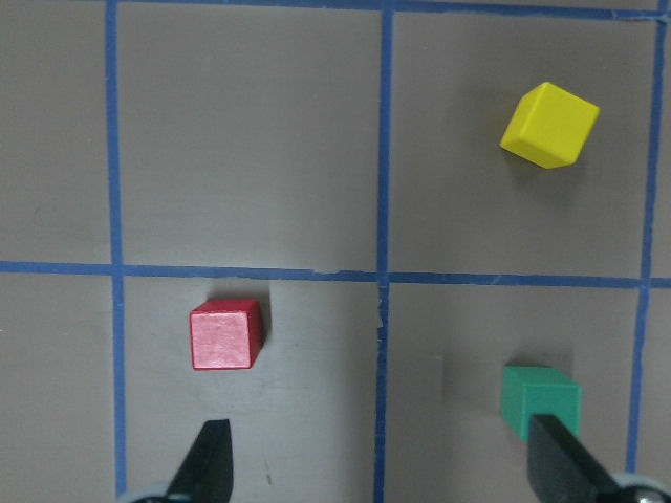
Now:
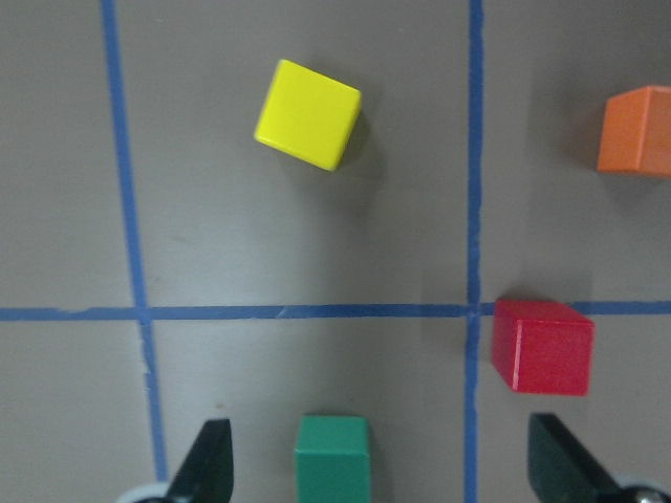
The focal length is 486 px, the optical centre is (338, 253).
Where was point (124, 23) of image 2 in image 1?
[395, 48]
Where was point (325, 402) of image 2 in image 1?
[524, 356]
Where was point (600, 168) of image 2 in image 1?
out of view
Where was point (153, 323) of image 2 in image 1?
[390, 285]
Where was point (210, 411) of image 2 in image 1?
[429, 360]
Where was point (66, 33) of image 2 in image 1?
[349, 52]
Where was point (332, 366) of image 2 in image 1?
[532, 325]
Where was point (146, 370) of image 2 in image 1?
[380, 324]
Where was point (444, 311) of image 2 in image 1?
[622, 283]
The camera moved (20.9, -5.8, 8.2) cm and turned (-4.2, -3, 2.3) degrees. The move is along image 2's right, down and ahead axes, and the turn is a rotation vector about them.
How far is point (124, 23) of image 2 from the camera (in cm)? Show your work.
Same point in image 1: (395, 48)
Lens distortion: small
Without the rotation = (395, 48) rotated by (4.2, 3, -2.3) degrees = (414, 0)
Parallax in x = 414 - 124 = 290 px
Pixels from centre = 414 - 338 = 76 px
Depth = (focal length * move right - pixels from centre * move ahead) / parallax = (486 * 20.9 - 76 * 8.2) / 290 = (10157.4 - 623.2) / 290 = 9534.2 / 290 = 32.9 cm
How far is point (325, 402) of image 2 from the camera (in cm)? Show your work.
Same point in image 1: (524, 356)
Lens distortion: small
Without the rotation = (524, 356) rotated by (4.2, 3, -2.3) degrees = (555, 313)
Parallax in x = 555 - 325 = 230 px
Pixels from centre = 555 - 338 = 217 px
Depth = (focal length * move right - pixels from centre * move ahead) / parallax = (486 * 20.9 - 217 * 8.2) / 230 = (10157.4 - 1779.4) / 230 = 8378 / 230 = 36.4 cm
